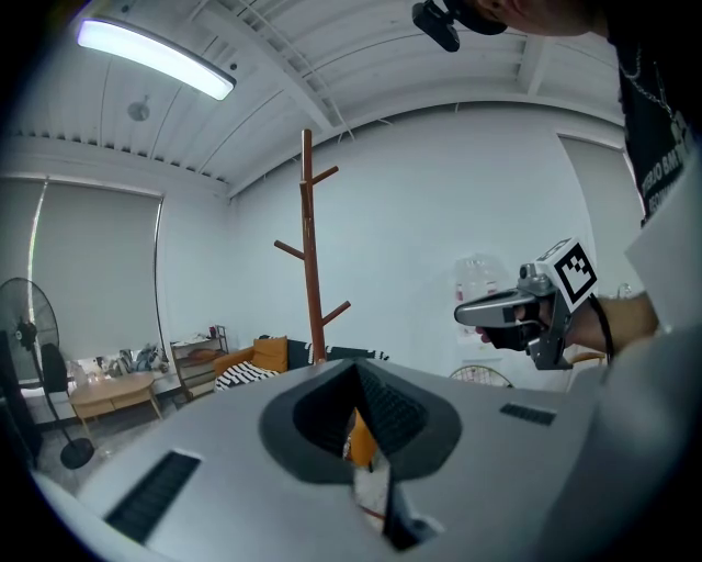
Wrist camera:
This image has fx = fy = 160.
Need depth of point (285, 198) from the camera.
Its depth is about 1.70 m.

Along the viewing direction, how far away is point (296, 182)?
It's roughly 1.64 m from the lens.

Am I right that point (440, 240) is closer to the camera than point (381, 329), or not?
yes

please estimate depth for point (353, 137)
Estimated at 1.33 m.

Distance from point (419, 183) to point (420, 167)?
Best guess: 0.16 m.

